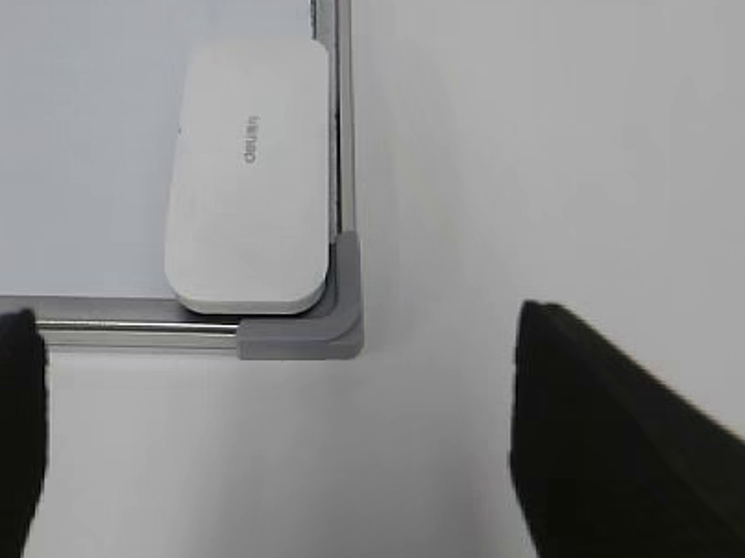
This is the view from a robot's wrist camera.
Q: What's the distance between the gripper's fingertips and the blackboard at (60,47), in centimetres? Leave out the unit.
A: 34.7
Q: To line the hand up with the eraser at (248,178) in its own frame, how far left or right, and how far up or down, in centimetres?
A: 0.7 left, 8.3 down
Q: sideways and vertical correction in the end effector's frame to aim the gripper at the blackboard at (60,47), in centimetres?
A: 9.8 left, 5.0 down
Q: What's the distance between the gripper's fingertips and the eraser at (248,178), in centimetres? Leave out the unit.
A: 25.8
